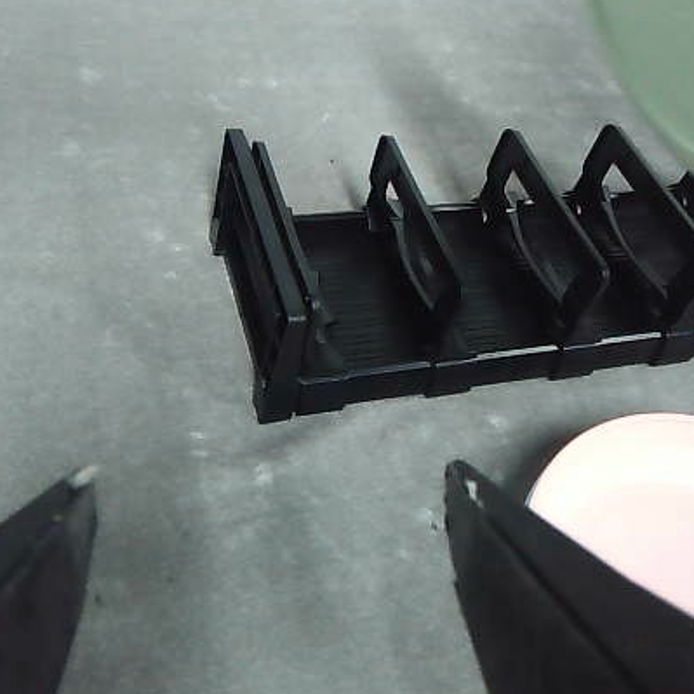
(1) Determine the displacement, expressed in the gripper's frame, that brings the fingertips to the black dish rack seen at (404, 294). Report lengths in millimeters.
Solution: Go 68 mm to the right, 71 mm down and 285 mm forward.
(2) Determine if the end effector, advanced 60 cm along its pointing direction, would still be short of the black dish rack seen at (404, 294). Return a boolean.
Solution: false
